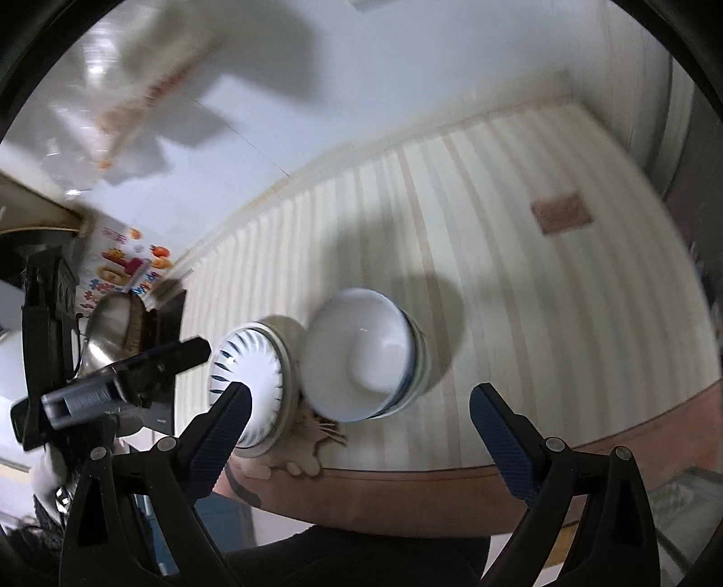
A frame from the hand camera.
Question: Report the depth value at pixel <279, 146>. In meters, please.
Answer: 0.406m

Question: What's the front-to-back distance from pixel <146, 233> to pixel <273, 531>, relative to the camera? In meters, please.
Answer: 0.435m

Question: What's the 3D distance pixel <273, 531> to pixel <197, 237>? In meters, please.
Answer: 1.317m

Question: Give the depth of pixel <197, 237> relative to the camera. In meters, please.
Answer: 0.604m

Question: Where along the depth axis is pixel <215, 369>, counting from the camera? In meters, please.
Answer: 0.423m

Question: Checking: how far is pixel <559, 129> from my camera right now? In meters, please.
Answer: 0.273m

